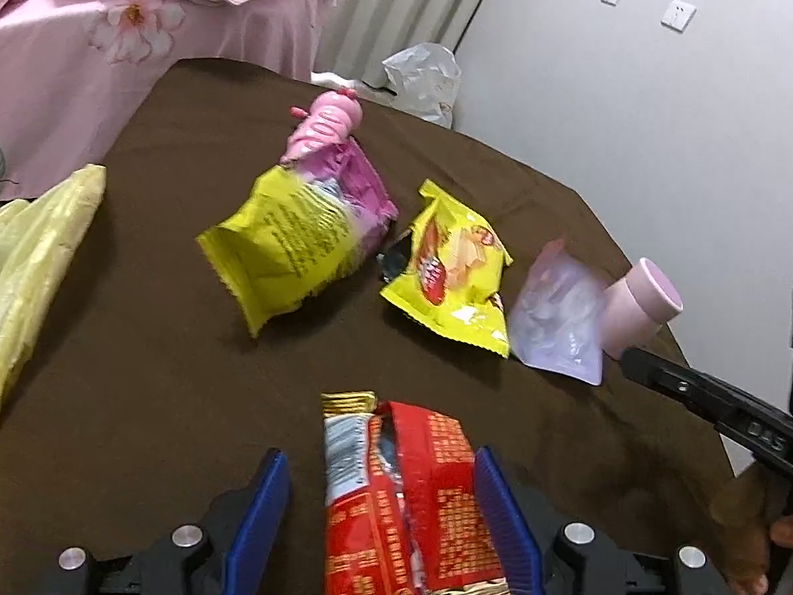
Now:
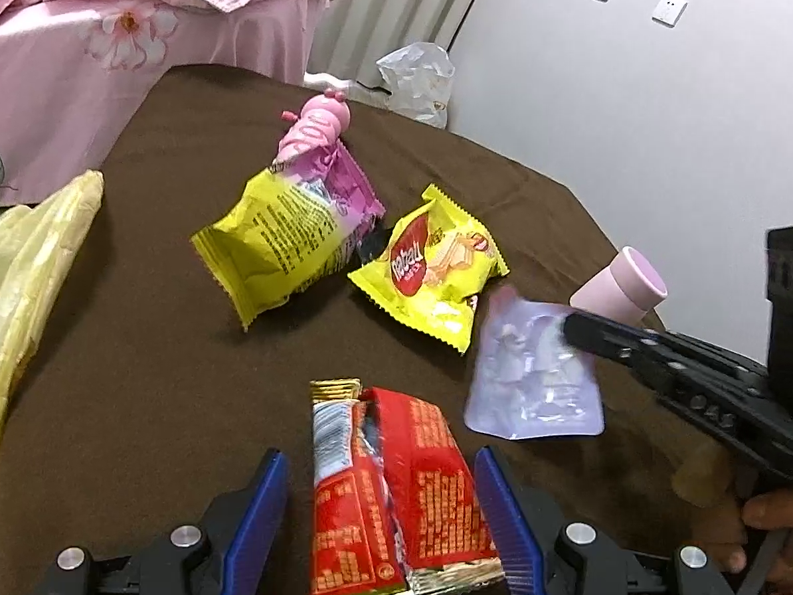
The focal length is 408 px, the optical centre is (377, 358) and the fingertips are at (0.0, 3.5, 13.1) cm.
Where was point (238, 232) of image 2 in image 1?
[249, 232]
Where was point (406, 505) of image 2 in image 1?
[425, 524]
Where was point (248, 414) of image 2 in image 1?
[257, 424]
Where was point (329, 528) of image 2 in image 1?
[342, 550]
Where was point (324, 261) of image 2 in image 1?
[338, 264]
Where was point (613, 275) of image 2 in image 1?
[629, 287]
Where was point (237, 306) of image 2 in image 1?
[245, 311]
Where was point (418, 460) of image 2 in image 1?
[437, 477]
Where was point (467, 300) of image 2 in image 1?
[491, 300]
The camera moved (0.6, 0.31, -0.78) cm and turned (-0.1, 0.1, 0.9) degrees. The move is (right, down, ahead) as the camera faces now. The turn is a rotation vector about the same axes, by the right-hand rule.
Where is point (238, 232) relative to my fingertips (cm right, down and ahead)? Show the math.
In image 1: (249, 232)
Lens distortion: small
With the camera's turn undone = (249, 232) rotated by (0.1, -0.1, -0.9) degrees = (246, 233)
Parallax in x = 246 - 238 = 8 px, too small to triangulate
Depth by eye ≈ 13.9 cm
Right of the camera ≈ -5.1 cm
Down from the camera ≈ -4.6 cm
Offset = (right, down, depth) - fingertips = (-5.1, -4.6, 13.9) - (0.0, 3.5, 13.1) = (-5.1, -8.1, 0.8) cm
Between the fingers? no
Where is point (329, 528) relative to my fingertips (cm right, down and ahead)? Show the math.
In image 1: (342, 550)
Lens distortion: too large to triangulate
Depth by eye ≈ 11.1 cm
Right of the camera ≈ -1.4 cm
Down from the camera ≈ 4.9 cm
Offset = (right, down, depth) - fingertips = (-1.4, 4.9, 11.1) - (0.0, 3.5, 13.1) = (-1.4, 1.4, -2.0) cm
Between the fingers? yes
